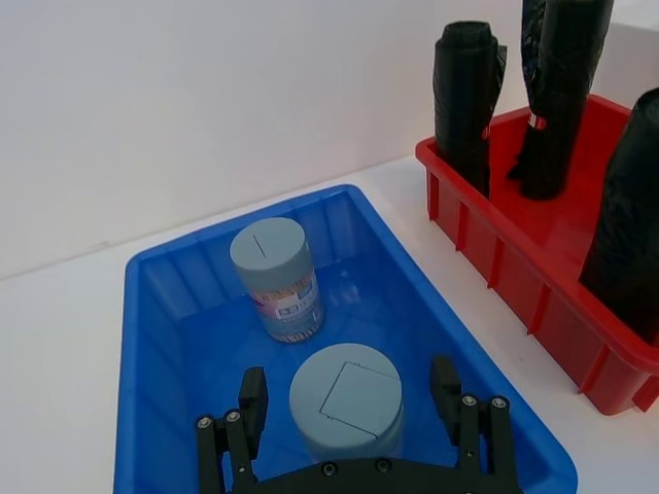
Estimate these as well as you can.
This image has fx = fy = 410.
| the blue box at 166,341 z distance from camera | 11 in |
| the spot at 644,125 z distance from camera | 6 in |
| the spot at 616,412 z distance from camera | 9 in |
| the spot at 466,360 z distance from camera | 8 in |
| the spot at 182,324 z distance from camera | 13 in |
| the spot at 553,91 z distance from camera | 12 in |
